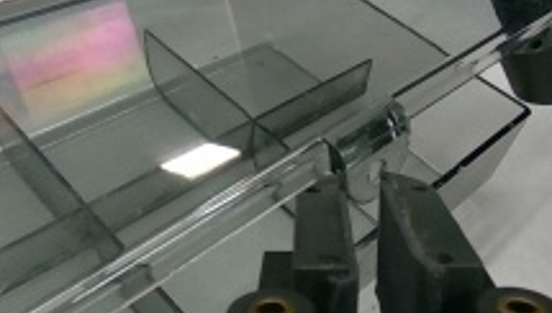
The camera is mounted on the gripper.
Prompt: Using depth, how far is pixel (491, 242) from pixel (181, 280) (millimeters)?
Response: 107 mm

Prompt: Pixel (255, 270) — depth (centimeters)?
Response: 17.1 cm

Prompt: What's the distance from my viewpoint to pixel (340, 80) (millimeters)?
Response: 205 mm

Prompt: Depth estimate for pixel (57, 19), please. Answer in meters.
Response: 0.184 m

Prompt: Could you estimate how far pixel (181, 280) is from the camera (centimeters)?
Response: 16.5 cm

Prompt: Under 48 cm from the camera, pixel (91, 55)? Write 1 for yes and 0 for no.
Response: 1

